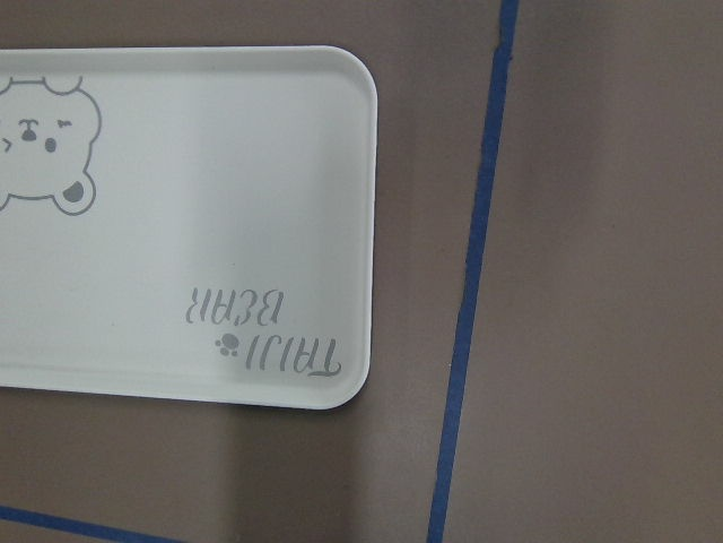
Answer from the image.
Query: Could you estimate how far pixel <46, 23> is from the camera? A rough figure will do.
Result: 343 mm
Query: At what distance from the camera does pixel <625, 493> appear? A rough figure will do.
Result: 331 mm
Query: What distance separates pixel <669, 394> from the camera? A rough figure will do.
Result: 323 mm
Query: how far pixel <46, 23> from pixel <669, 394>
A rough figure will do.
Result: 466 mm
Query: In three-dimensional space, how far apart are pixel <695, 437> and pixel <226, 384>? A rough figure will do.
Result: 301 mm
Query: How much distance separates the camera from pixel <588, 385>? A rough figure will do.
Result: 328 mm
